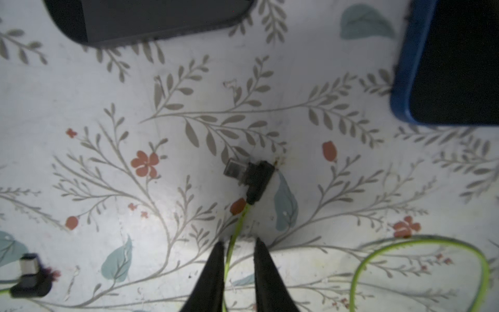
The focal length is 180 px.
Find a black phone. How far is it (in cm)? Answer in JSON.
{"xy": [148, 19], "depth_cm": 6.0}
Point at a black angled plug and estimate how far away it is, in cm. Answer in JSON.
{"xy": [251, 175], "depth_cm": 8.2}
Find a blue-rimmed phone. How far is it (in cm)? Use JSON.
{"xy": [445, 62], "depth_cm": 6.6}
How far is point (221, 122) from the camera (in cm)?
7.6
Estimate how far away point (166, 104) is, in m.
0.07
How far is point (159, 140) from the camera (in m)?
0.08
